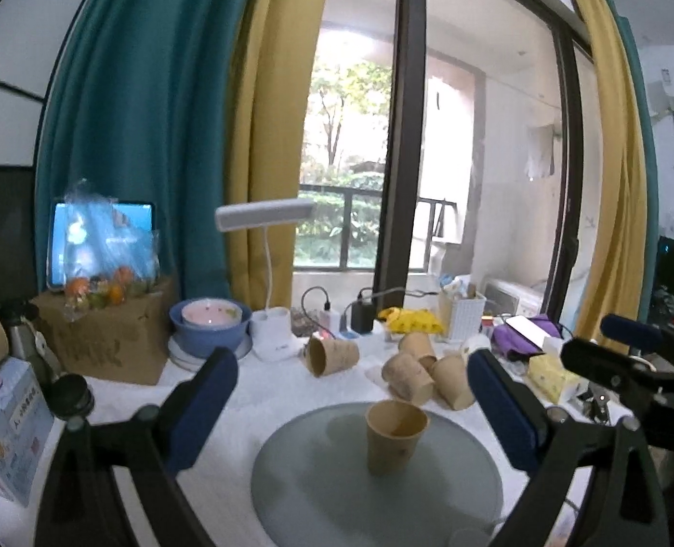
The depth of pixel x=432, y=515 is 9.3 inches.
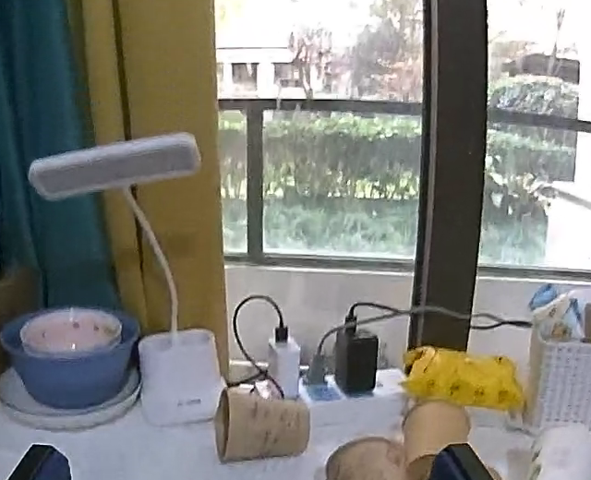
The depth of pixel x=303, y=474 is 20.5 inches.
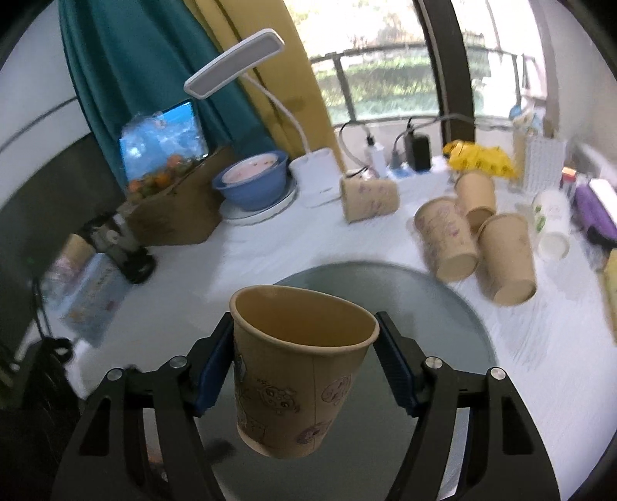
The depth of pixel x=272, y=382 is 3.0 inches.
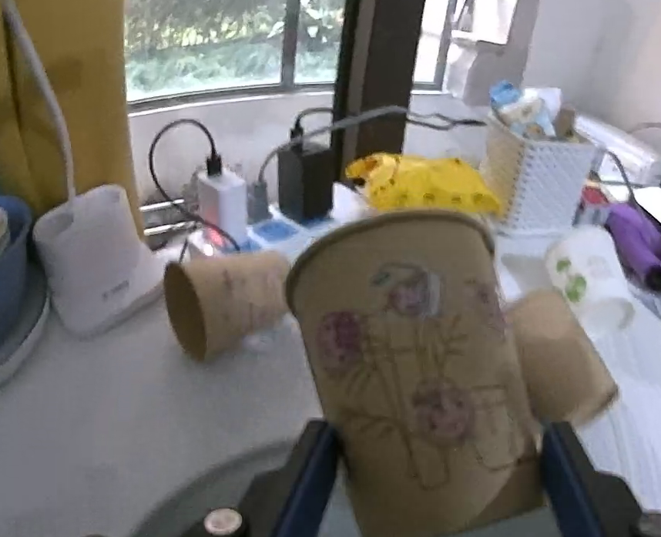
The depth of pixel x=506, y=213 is 18.8 inches.
